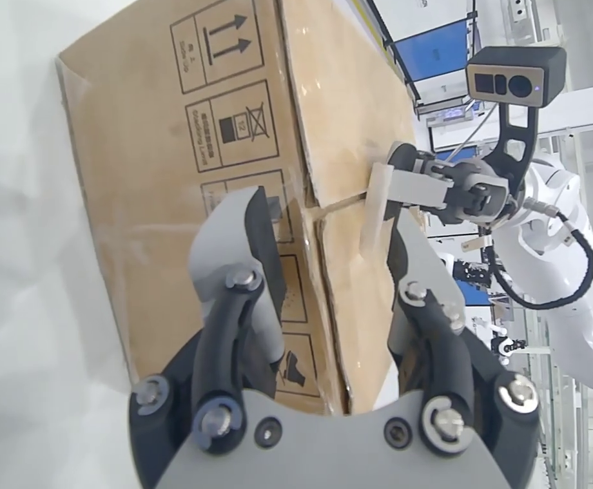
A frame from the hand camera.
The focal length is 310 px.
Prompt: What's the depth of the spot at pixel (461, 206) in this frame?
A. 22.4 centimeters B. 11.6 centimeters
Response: A.

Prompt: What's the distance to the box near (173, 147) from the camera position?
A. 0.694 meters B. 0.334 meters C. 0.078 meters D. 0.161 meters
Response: D.

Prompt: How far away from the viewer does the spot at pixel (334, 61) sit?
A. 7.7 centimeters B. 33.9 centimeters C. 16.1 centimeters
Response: C.

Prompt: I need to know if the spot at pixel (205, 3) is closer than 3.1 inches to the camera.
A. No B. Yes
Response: A.

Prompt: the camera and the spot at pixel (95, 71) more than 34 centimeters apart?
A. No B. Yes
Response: A.

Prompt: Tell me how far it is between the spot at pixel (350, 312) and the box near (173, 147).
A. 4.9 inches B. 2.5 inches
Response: A.

